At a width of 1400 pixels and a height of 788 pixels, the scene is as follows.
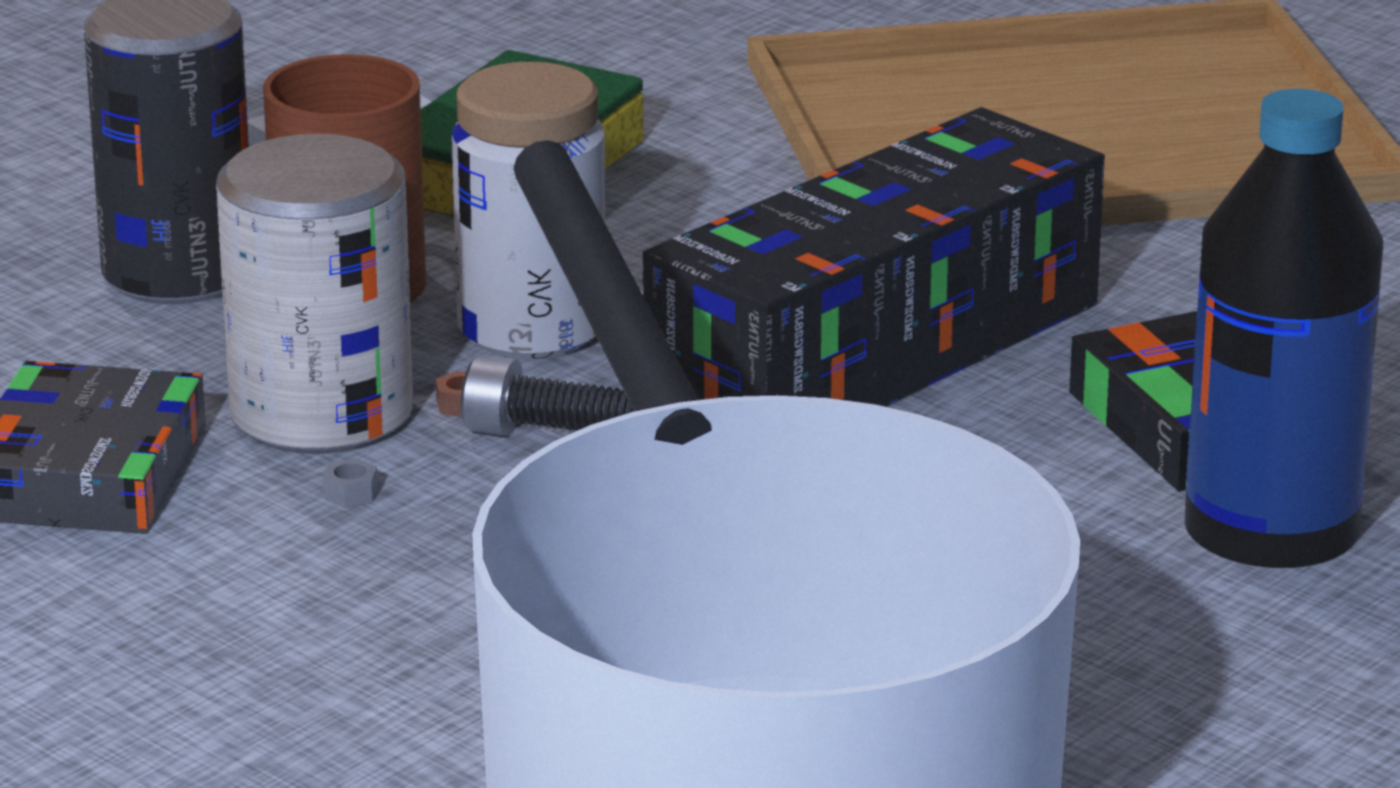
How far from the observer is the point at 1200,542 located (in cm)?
161.1

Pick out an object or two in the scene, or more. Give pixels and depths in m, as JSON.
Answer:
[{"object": "pot", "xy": [761, 580], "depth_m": 1.502}]

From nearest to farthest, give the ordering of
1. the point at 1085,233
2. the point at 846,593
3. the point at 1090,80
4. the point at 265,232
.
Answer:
the point at 846,593 → the point at 265,232 → the point at 1085,233 → the point at 1090,80

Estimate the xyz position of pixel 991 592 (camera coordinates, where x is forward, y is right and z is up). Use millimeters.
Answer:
(1461, 101, -69)

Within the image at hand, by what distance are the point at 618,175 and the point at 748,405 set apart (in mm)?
456

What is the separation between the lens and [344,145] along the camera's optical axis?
167.3cm

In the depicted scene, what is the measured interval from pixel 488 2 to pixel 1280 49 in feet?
1.28

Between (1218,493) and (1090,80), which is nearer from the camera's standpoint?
(1218,493)

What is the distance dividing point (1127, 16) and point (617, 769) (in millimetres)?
816

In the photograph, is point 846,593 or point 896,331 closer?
point 846,593

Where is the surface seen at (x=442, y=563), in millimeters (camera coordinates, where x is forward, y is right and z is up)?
(1599, -98, -64)

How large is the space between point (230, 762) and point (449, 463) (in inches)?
9.00

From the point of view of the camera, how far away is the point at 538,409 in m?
1.68

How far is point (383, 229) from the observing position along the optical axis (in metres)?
1.64

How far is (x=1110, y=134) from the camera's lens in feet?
6.38

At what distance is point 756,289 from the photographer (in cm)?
164.6

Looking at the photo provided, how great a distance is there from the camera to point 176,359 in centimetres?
174.9

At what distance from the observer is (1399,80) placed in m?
2.01
